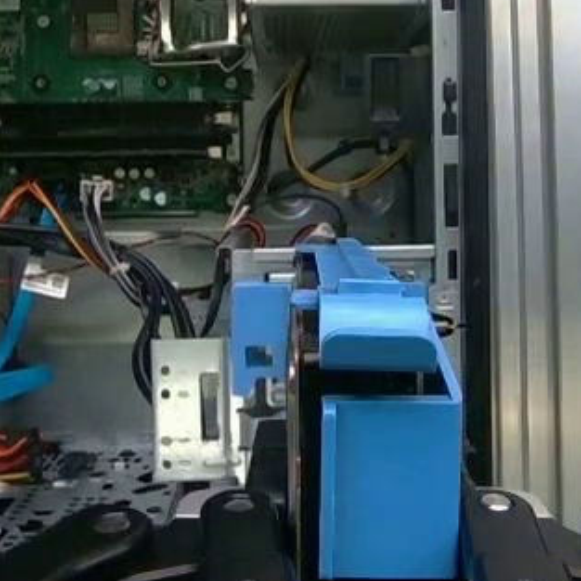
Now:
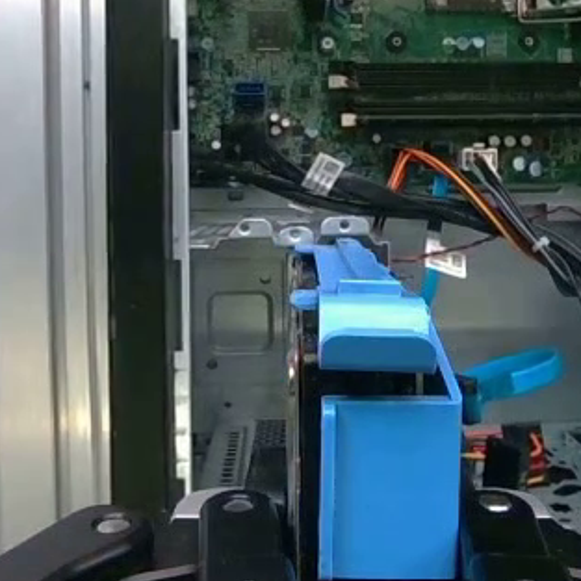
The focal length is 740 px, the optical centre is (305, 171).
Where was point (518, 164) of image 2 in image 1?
[145, 194]
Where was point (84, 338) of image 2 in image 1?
out of view
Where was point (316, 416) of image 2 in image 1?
on the gripper
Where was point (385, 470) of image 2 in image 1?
moved
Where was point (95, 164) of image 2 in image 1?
out of view
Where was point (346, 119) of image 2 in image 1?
out of view
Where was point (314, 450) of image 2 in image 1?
on the gripper
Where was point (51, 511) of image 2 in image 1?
out of view
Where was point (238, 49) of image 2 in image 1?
out of view
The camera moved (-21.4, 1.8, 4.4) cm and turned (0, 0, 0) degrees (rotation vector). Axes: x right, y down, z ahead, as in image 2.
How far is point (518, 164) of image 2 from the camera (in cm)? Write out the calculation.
Same point in image 1: (145, 194)
Lens distortion: small
Without the rotation = (145, 194) rotated by (0, 0, 0) degrees = (145, 194)
Shift in x = 145 - 518 = -373 px
Pixels from centre = 145 - 305 = -160 px
Depth = (focal length · move right - pixels from centre · move ahead) / shift = (740 · (-21.4) - (-160) · 4.4) / (-373) = (-15836 - (-704)) / (-373) = -15132 / (-373) = 40.6 cm
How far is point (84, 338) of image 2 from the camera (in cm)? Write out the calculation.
Same point in image 1: out of view, so can't triangulate
Depth ≈ 42.3 cm
